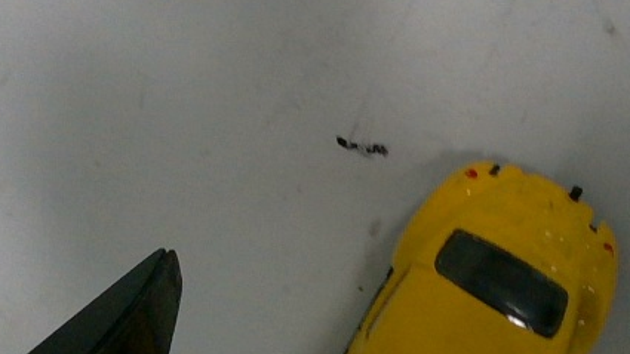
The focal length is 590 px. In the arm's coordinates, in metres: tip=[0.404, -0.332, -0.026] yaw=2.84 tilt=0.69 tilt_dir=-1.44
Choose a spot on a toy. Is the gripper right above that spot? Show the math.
Toy: at (467, 345)
Spot straight below the gripper: (430, 243)
Offset right in the image: about 0.009 m
Offset up in the image: about -0.018 m
Image right, in the arm's axes = (cos(yaw), sin(yaw)) = (cos(2.84), sin(2.84)) = (-0.955, 0.297)
Image up, in the arm's axes = (-sin(yaw), cos(yaw)) = (-0.297, -0.955)
Move = offset right * image right + offset up * image up = 0.009 * (-0.955, 0.297) + (-0.018) * (-0.297, -0.955) = (-0.003, 0.020) m
New position = tip + move = (0.404, -0.332) + (-0.003, 0.020) = (0.401, -0.312) m
Length of the move = sqrt((-0.003)^2 + 0.020^2) = 0.02022 m
Lined up (within 0.02 m)? 0.02022 >= 0.02, so no
